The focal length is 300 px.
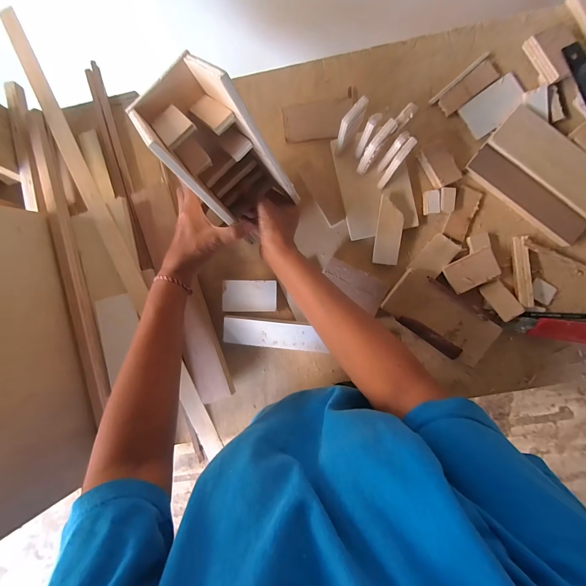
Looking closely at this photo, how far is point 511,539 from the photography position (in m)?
0.164

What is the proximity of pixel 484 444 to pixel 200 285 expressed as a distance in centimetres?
37.7

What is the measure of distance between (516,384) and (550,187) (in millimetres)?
275

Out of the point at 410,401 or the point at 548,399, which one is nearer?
the point at 410,401

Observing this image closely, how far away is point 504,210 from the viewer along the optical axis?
0.427 m

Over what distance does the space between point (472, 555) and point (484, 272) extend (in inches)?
13.74

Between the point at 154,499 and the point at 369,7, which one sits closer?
the point at 154,499

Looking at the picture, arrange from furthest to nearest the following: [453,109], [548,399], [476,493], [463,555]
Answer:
[548,399] → [453,109] → [476,493] → [463,555]

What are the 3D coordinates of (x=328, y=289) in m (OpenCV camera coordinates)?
(0.040, -0.004, 0.333)

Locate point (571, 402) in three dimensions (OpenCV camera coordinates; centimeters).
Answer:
(116.5, 45.7, 124.2)

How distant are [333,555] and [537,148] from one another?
515 mm

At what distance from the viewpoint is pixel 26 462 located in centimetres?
36.3

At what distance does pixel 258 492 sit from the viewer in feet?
0.746

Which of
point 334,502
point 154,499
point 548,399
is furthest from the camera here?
point 548,399

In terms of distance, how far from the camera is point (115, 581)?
18.6 centimetres

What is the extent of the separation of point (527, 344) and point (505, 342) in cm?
2.8

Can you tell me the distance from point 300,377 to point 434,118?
16.84 inches

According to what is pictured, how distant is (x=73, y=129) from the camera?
0.449m

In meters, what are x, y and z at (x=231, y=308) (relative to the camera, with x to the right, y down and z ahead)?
(-0.091, 0.024, 0.439)

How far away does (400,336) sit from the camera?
43.6 centimetres

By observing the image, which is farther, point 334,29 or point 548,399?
point 548,399

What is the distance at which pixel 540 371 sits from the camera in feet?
1.380

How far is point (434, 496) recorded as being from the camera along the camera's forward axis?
176 mm
